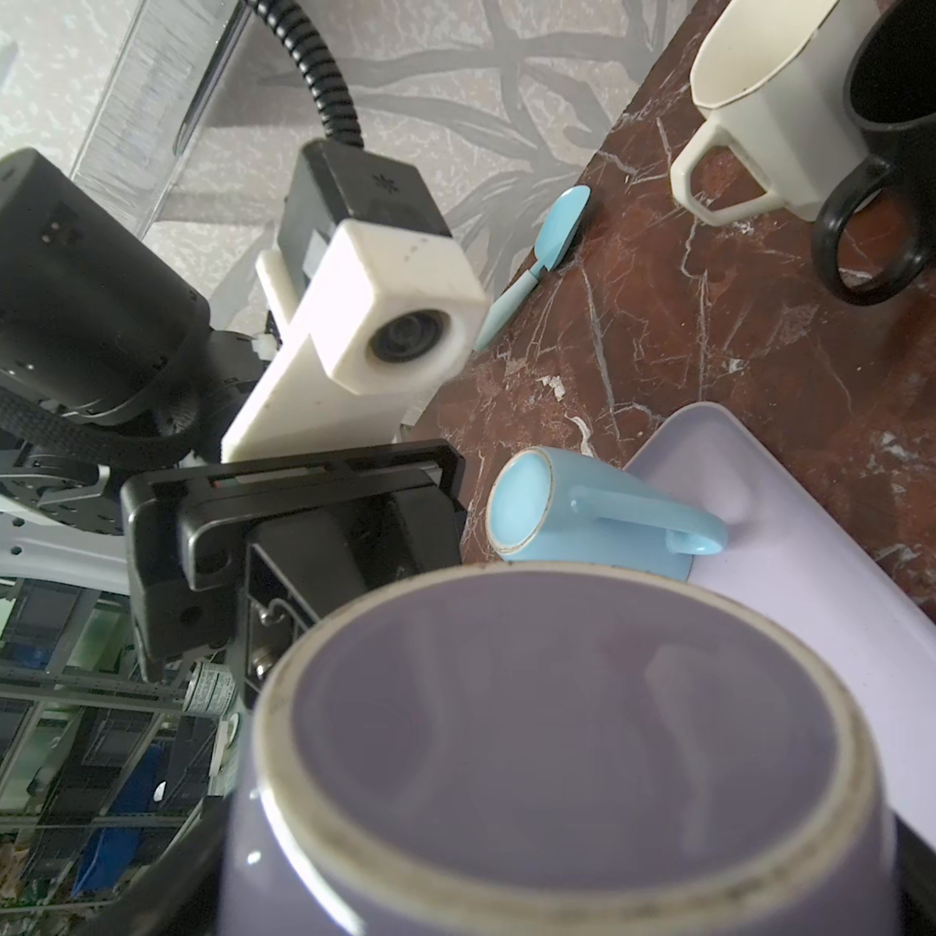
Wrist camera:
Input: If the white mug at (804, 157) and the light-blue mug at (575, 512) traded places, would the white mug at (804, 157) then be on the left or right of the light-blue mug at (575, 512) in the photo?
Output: left
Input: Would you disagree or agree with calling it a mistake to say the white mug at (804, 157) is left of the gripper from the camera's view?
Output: agree
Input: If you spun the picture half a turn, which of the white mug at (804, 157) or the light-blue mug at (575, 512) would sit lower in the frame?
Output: the white mug
